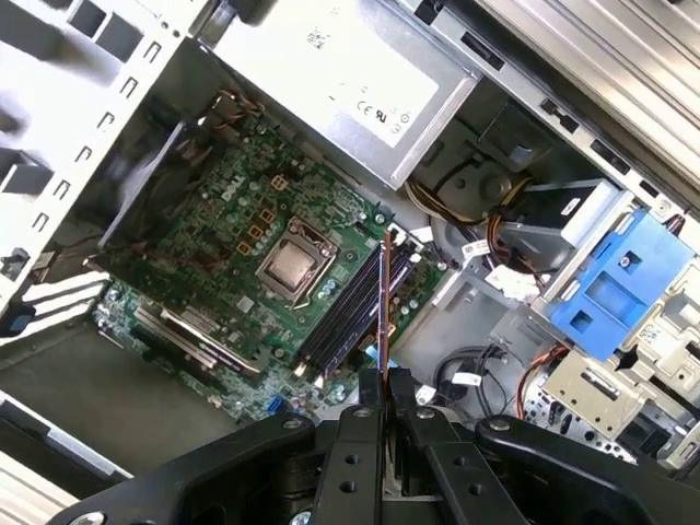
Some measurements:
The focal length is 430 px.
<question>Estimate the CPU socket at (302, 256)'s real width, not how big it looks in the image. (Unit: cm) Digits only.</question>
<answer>5.0</answer>
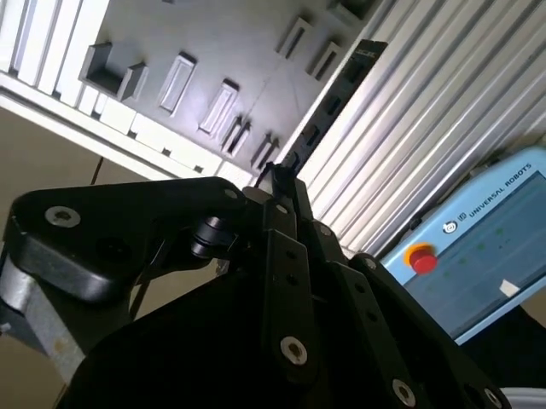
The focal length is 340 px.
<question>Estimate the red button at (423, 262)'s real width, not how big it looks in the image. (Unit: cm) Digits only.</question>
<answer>2.8</answer>
